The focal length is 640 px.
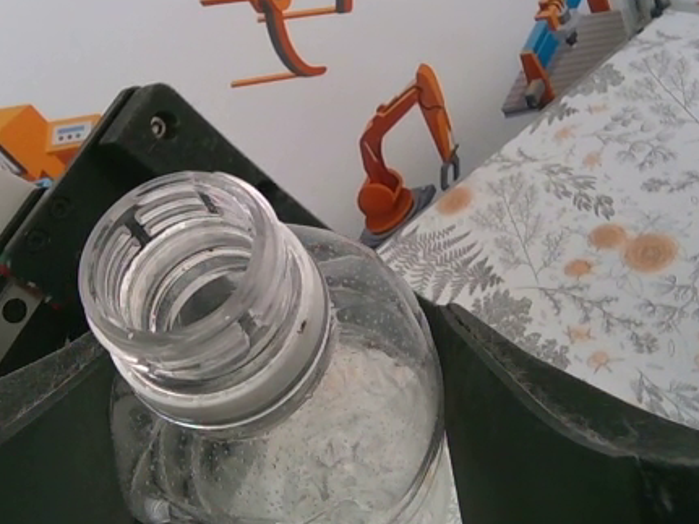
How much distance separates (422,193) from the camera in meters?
0.789

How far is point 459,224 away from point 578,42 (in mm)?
306

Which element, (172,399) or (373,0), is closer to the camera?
(172,399)

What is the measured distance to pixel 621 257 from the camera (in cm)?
54.2

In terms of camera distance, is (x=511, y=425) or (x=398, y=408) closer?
(x=511, y=425)

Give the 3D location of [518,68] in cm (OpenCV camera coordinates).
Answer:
(20.0, -23.1, 76.5)

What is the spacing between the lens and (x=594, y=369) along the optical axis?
490 millimetres

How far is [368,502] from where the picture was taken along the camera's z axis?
119mm

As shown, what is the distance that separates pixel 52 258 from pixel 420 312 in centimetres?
8.9

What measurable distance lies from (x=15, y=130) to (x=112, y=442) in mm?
535

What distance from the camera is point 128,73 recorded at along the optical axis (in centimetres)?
57.9

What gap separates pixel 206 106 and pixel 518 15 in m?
0.375

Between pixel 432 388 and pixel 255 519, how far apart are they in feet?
0.139

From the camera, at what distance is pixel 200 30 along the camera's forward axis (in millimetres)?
588

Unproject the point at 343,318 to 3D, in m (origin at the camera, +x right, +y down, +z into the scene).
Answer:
(-0.001, 0.011, 0.123)

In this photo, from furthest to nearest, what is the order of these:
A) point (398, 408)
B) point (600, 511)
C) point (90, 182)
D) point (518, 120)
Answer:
point (518, 120)
point (90, 182)
point (398, 408)
point (600, 511)

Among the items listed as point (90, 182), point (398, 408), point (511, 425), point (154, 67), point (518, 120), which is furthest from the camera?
point (518, 120)

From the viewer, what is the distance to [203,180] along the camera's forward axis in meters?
0.109

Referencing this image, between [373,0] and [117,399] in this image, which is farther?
[373,0]

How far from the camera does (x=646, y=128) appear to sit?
625 millimetres

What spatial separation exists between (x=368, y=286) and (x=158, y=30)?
52.3 cm

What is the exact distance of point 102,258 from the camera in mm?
105

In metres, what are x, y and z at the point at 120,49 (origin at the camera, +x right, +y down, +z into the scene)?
(-0.211, -0.196, 0.565)
